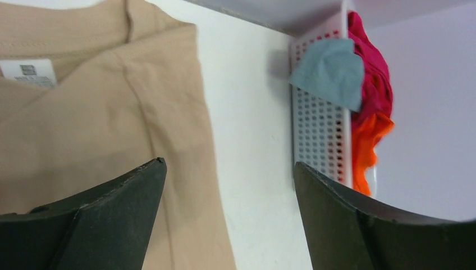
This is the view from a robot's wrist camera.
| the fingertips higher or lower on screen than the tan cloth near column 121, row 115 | lower |
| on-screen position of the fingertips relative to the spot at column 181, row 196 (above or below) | above |
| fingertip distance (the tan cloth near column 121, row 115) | 9.2 centimeters |
